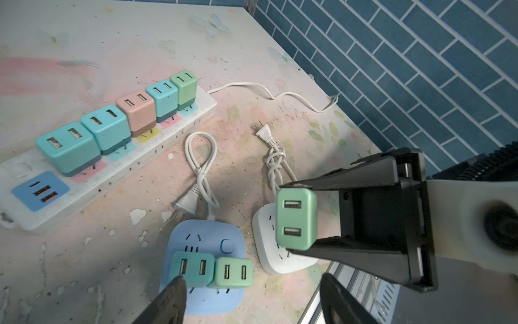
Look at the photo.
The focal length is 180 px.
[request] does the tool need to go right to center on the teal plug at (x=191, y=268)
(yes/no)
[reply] No
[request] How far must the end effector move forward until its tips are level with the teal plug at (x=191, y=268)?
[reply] I'd say 2.3 in.
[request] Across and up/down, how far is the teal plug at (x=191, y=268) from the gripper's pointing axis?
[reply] Move the gripper 2.2 in left and 2.5 in down.
